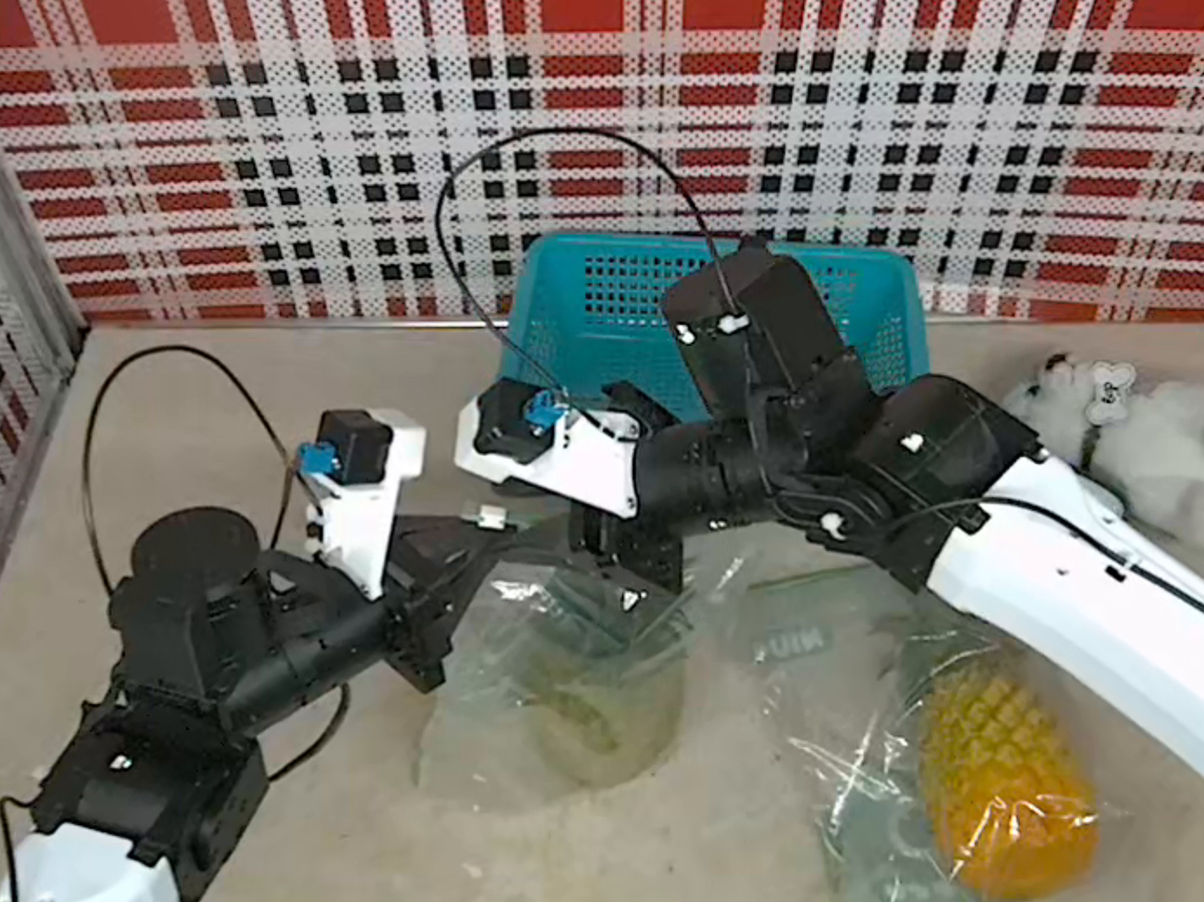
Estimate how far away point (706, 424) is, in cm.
62.1
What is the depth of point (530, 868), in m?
0.895
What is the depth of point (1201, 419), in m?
1.001
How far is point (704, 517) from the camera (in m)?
0.618
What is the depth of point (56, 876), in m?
0.521
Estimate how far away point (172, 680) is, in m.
0.569
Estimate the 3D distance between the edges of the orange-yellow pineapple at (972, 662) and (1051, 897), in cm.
16.2
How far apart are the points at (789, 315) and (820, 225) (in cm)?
69.7
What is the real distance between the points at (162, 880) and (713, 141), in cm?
80.5
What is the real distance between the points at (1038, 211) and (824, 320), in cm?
72.2
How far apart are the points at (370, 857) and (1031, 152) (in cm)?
82.0
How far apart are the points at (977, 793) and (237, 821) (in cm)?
48.2
